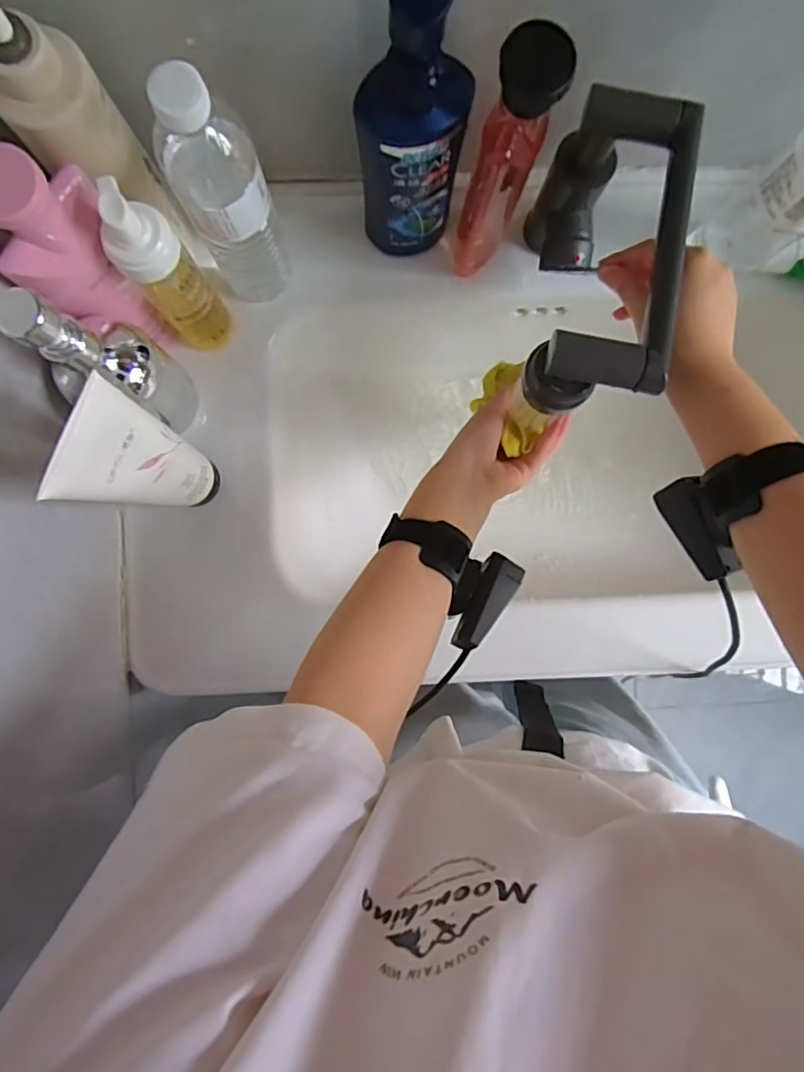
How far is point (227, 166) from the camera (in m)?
0.40
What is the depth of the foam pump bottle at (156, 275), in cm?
44.8
